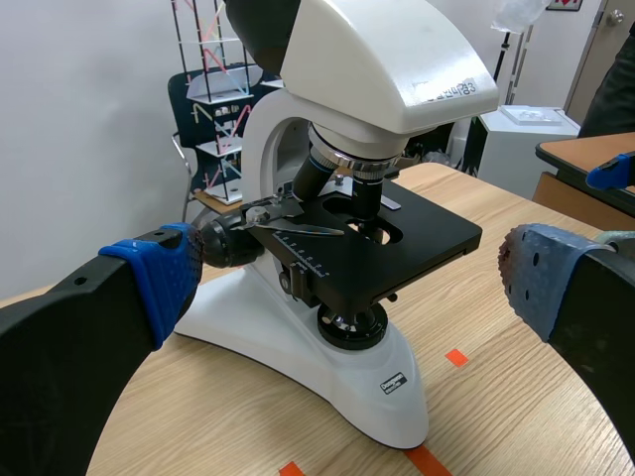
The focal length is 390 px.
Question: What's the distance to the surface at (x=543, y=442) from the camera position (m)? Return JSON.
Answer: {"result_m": 0.350}

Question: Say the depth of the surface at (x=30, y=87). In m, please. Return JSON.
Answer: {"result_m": 1.057}

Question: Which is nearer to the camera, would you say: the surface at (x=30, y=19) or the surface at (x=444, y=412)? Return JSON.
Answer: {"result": "surface at (x=444, y=412)"}

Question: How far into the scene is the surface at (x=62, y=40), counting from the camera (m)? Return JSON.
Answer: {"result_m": 1.070}

